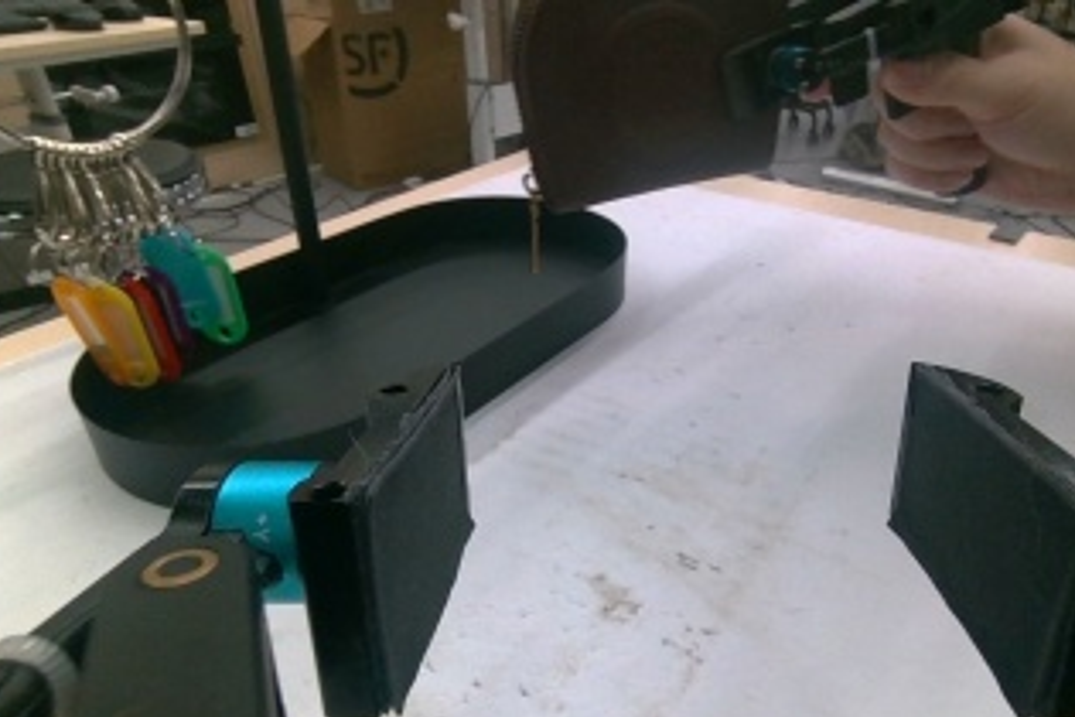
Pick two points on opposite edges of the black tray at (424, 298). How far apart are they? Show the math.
Actual size ≈ 28.3 cm
Edges: (92, 439), (623, 241)
Size in pixels = √((623 - 92)² + (439 - 241)²) = 567 px
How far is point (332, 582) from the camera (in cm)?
7.4
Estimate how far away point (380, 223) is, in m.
0.44
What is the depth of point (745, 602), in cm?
23.9
